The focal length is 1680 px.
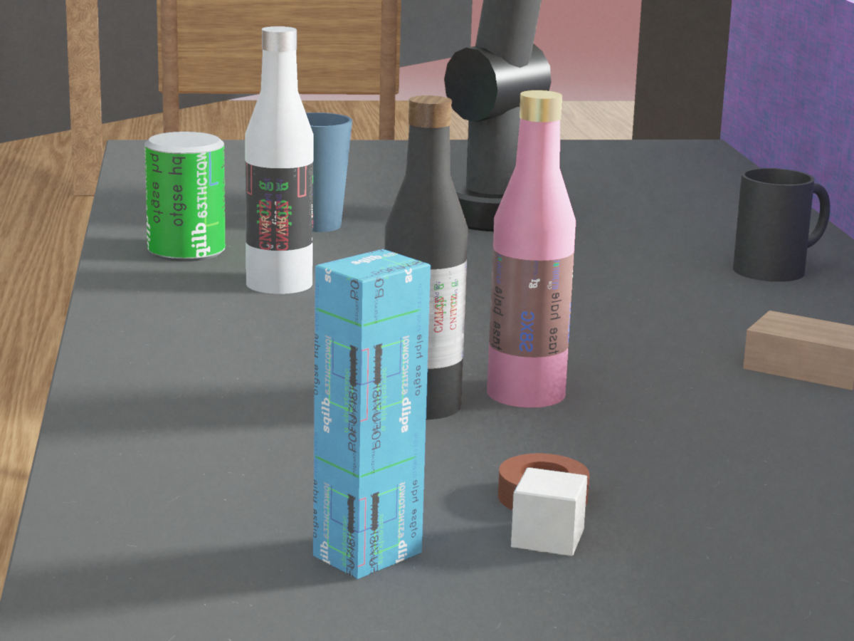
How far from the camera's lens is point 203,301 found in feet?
4.844

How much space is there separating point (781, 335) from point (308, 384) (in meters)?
0.377

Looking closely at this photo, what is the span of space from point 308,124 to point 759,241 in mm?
437

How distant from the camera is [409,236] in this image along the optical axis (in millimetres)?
1189

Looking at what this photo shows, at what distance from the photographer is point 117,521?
105.7 centimetres

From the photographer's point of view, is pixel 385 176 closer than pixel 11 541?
Yes

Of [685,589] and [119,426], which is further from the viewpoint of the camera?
[119,426]

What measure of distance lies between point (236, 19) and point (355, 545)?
80.51 inches

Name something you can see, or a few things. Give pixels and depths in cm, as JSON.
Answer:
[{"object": "cube", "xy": [549, 511], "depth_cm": 102.2}, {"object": "bottle", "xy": [532, 266], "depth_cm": 122.5}]

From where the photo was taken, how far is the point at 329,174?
5.497 ft

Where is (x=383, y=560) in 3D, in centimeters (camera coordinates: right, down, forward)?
(-2.6, 14.3, 100.3)

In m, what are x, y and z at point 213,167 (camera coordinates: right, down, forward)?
(-0.199, -0.143, 1.571)

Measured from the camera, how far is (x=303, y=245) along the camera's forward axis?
150.0cm

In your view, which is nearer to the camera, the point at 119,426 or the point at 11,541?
the point at 119,426

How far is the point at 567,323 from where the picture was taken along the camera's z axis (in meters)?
1.257

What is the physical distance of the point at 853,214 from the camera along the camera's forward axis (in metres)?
1.728

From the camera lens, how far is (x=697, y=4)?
8.817 feet

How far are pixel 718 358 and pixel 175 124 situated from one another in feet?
5.732
